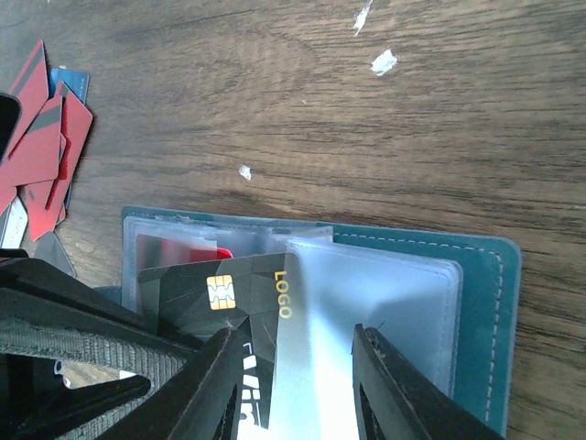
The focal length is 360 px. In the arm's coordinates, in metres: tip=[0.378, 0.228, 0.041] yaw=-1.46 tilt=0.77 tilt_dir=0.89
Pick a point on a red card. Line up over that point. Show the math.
Red card: pixel (29, 87)
Where the gripper would land: (320, 339)
Error right in the image ≈ -0.246 m
Error up in the image ≈ 0.144 m
Image right, in the arm's axes = (cos(yaw), sin(yaw)) = (cos(-1.46), sin(-1.46)) = (0.111, -0.994)
Image up, in the arm's axes = (-sin(yaw), cos(yaw)) = (0.994, 0.111)
Move = error right × image right + error up × image up = -0.246 × (0.111, -0.994) + 0.144 × (0.994, 0.111) = (0.116, 0.261) m
Target = tip + move = (0.378, 0.228) + (0.116, 0.261) = (0.494, 0.489) m
Length of the move = √(0.116² + 0.261²) = 0.286 m
Lined up already (within 0.02 m)? 0.286 ≥ 0.02, so no
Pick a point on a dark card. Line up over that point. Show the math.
Dark card: pixel (208, 297)
Where the gripper would land: (320, 339)
Error right in the image ≈ -0.036 m
Error up in the image ≈ 0.011 m
Image right, in the arm's axes = (cos(yaw), sin(yaw)) = (cos(-1.46), sin(-1.46)) = (0.111, -0.994)
Image up, in the arm's axes = (-sin(yaw), cos(yaw)) = (0.994, 0.111)
Move = error right × image right + error up × image up = -0.036 × (0.111, -0.994) + 0.011 × (0.994, 0.111) = (0.007, 0.037) m
Target = tip + move = (0.378, 0.228) + (0.007, 0.037) = (0.385, 0.265) m
Length of the move = √(0.007² + 0.037²) = 0.038 m
Lined up already (within 0.02 m)? 0.038 ≥ 0.02, so no
